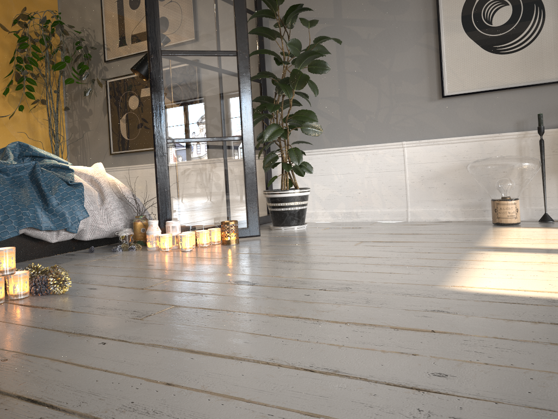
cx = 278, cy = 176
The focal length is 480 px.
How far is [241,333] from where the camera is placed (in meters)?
1.24

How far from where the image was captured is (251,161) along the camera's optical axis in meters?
3.15

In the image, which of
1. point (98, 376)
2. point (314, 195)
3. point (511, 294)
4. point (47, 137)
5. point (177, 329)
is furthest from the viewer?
point (47, 137)

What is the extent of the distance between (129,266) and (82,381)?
141 cm

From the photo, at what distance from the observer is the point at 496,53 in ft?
10.8

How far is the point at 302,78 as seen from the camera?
319cm

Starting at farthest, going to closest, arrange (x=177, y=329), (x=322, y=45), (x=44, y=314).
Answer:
1. (x=322, y=45)
2. (x=44, y=314)
3. (x=177, y=329)

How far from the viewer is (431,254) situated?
2207 millimetres

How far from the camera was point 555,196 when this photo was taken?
3166 millimetres

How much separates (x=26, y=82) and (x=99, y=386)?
444 cm

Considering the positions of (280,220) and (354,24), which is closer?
(280,220)

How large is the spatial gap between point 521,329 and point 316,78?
3063 mm

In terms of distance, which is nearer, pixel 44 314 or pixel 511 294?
pixel 511 294

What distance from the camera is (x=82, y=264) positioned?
2515 mm

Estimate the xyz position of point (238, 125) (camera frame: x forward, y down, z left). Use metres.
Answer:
(3.15, -0.33, 0.26)

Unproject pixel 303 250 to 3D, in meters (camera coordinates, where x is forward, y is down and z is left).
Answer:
(2.55, 0.39, -0.13)

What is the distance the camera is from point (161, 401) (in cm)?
89

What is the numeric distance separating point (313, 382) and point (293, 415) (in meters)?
0.13

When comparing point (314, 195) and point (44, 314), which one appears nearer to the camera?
point (44, 314)

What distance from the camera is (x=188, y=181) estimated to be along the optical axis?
10.0 ft

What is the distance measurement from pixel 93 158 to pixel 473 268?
4479mm

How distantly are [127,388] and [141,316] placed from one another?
0.53 metres

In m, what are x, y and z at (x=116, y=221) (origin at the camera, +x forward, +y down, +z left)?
(3.09, 0.29, 1.04)
